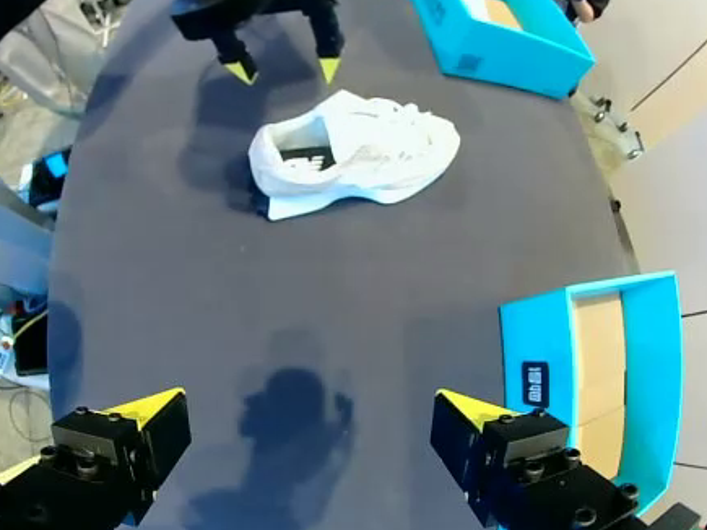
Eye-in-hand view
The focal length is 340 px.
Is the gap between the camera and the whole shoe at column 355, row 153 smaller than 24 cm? no
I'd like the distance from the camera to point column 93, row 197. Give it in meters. 0.390 m from the camera.
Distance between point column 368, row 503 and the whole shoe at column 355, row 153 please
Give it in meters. It comes to 0.420 m.
